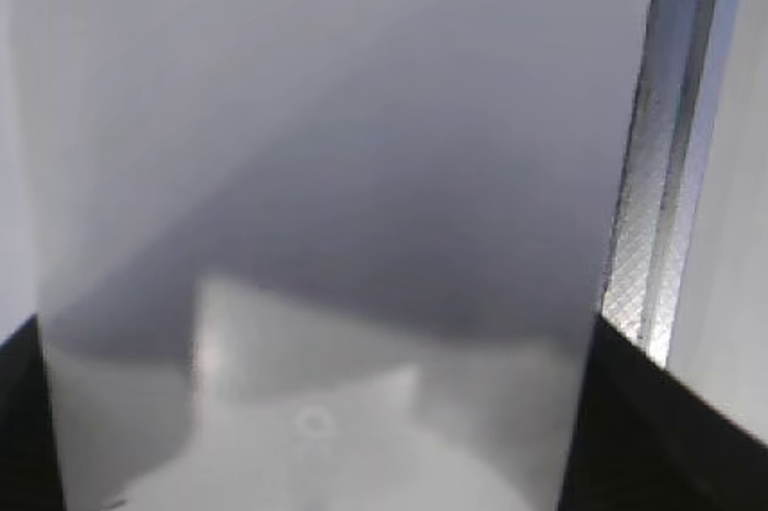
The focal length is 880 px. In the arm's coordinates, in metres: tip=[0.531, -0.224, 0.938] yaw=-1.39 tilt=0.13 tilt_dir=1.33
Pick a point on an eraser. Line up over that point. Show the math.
Eraser: at (316, 183)
Where the gripper would land: (311, 350)
Error right in the picture ≈ 0.001 m
Error up in the picture ≈ 0.029 m
Picture right, in the arm's axes = (cos(yaw), sin(yaw)) = (cos(-1.39), sin(-1.39)) = (0.180, -0.984)
Picture up, in the arm's axes = (-sin(yaw), cos(yaw)) = (0.984, 0.180)
Move = error right × picture right + error up × picture up = 0.001 × (0.180, -0.984) + 0.029 × (0.984, 0.180) = (0.029, 0.004) m
Target = tip + move = (0.531, -0.224) + (0.029, 0.004) = (0.560, -0.220) m
Distance to move = √(0.029² + 0.004²) = 0.029 m
Already lined up (within 0.02 m)? 0.029 ≥ 0.02, so no
